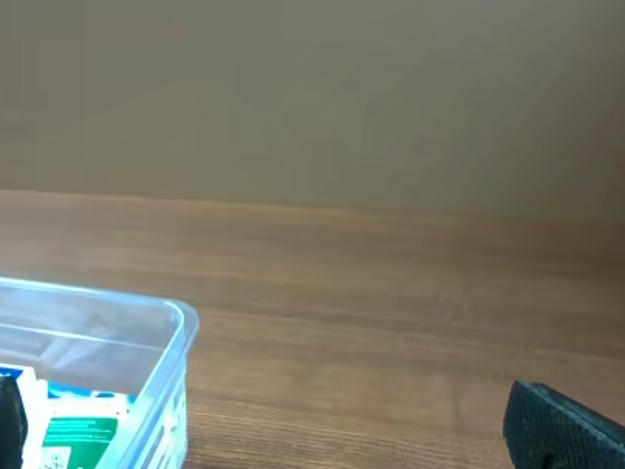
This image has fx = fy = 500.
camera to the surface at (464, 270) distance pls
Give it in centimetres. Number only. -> 51.3
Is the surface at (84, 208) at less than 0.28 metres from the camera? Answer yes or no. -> no
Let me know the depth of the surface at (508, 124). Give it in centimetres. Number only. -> 57.3
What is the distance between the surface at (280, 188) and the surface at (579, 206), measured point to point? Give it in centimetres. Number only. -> 35.7
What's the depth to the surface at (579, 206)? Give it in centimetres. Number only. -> 61.4
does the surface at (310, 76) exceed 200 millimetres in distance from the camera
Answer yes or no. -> yes
